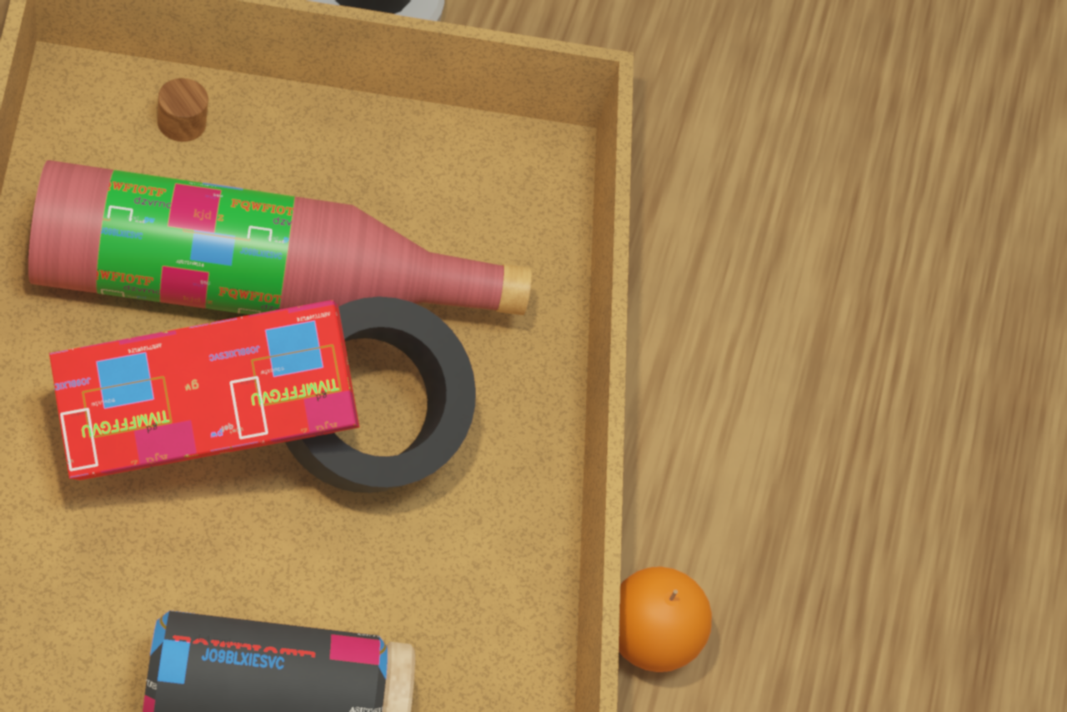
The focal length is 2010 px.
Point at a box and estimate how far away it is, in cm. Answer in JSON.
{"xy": [203, 390], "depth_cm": 112.9}
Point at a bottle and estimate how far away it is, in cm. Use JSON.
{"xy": [238, 248], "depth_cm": 120.1}
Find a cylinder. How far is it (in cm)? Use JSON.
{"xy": [182, 109], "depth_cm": 130.0}
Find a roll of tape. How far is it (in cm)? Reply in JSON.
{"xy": [442, 393], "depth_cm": 119.4}
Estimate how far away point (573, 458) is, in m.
1.251
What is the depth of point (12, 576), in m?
1.142
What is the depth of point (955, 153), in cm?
144.4
